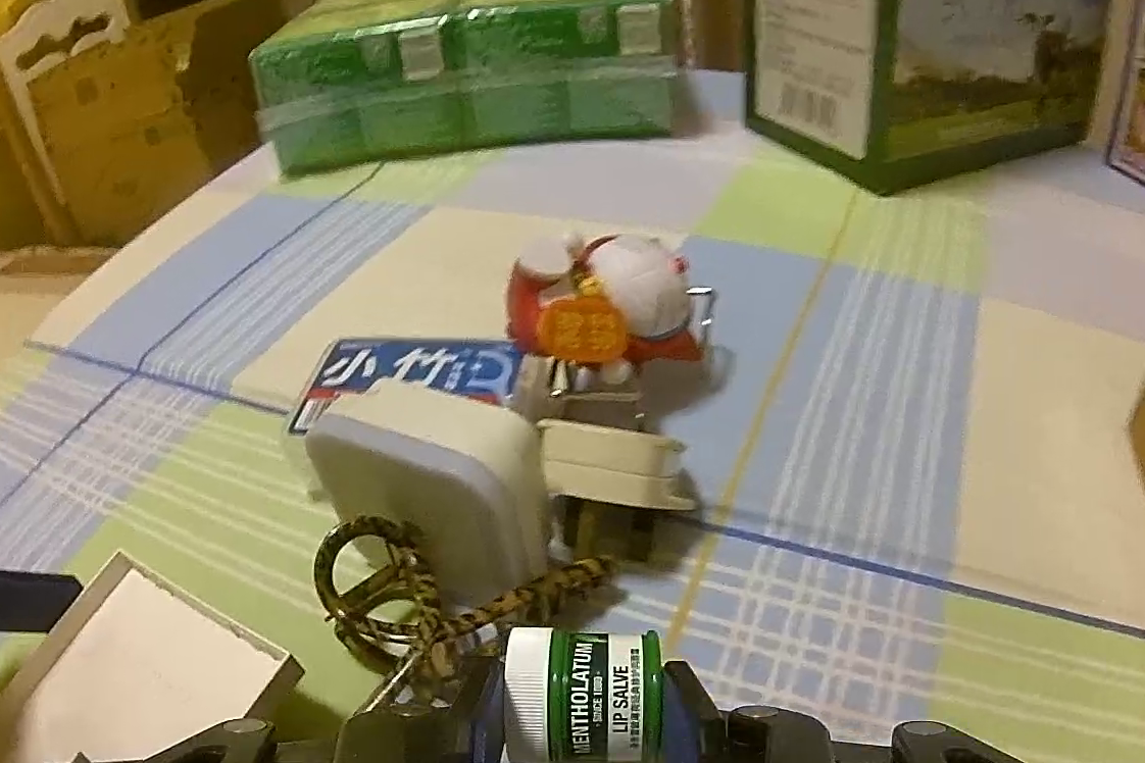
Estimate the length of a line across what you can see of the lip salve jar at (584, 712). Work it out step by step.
True span ≈ 2.3 cm
Opposite edges: (584, 631), (584, 759)
Span in pixels = 759 - 631 = 128 px
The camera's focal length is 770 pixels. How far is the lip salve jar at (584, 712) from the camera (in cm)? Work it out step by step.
Distance from the camera = focal length * true span / span in pixels = 770 * 2.3 / 128 = 13.8 cm
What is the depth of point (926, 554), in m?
0.22
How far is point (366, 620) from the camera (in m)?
0.20
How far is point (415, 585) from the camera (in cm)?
20.0
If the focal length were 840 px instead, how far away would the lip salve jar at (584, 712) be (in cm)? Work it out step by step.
Distance from the camera = focal length * true span / span in pixels = 840 * 2.3 / 128 = 15.1 cm
